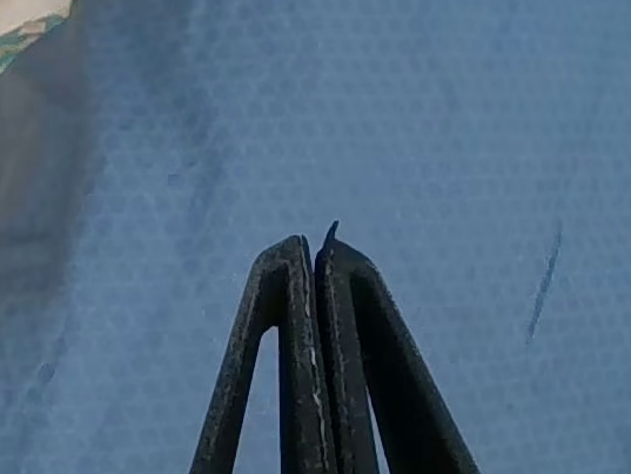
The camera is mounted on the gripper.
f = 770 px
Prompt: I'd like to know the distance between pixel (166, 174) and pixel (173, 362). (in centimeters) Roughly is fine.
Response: 6 centimeters.

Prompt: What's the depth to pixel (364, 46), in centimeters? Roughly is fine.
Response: 27 centimeters.

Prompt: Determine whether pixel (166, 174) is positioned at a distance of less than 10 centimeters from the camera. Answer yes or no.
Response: No.

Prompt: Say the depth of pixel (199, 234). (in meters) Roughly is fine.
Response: 0.25 meters.

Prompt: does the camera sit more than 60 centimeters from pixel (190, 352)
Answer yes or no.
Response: No.

